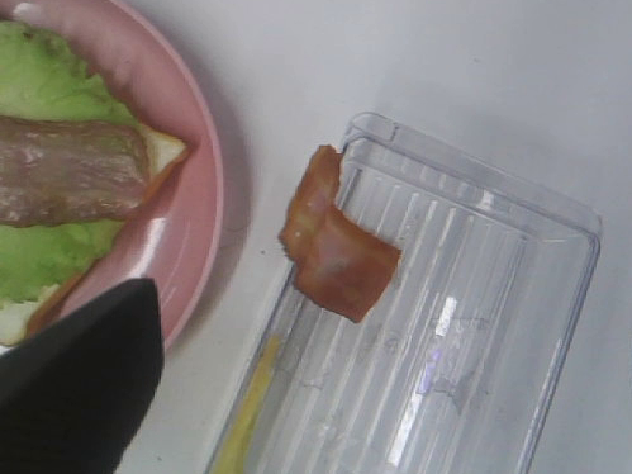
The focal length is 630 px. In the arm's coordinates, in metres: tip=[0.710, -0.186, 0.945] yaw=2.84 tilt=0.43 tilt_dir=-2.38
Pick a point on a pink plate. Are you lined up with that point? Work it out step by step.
Pink plate: pixel (167, 243)
Where the gripper would land: (322, 240)
Gap right in the image ≈ -0.065 m
Gap up in the image ≈ -0.007 m
Image right, in the arm's axes = (cos(yaw), sin(yaw)) = (cos(2.84), sin(2.84)) = (-0.955, 0.297)
Image up, in the arm's axes = (-sin(yaw), cos(yaw)) = (-0.297, -0.955)
Move = gap right * image right + gap up * image up = -0.065 * (-0.955, 0.297) + (-0.007) * (-0.297, -0.955) = (0.064, -0.013) m
Target = tip + move = (0.710, -0.186) + (0.064, -0.013) = (0.774, -0.199) m
Length of the move = sqrt(0.064^2 + (-0.013)^2) = 0.065 m
Lined up (within 0.02 m)? 0.065 >= 0.02, so no
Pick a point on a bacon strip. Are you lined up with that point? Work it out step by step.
Bacon strip: pixel (66, 170)
Where the gripper would land: (322, 240)
Gap right in the image ≈ -0.102 m
Gap up in the image ≈ 0.027 m
Image right, in the arm's axes = (cos(yaw), sin(yaw)) = (cos(2.84), sin(2.84)) = (-0.955, 0.297)
Image up, in the arm's axes = (-sin(yaw), cos(yaw)) = (-0.297, -0.955)
Move = gap right * image right + gap up * image up = -0.102 * (-0.955, 0.297) + 0.027 * (-0.297, -0.955) = (0.089, -0.056) m
Target = tip + move = (0.710, -0.186) + (0.089, -0.056) = (0.799, -0.242) m
Length of the move = sqrt(0.089^2 + (-0.056)^2) = 0.105 m
Lined up (within 0.02 m)? 0.105 >= 0.02, so no
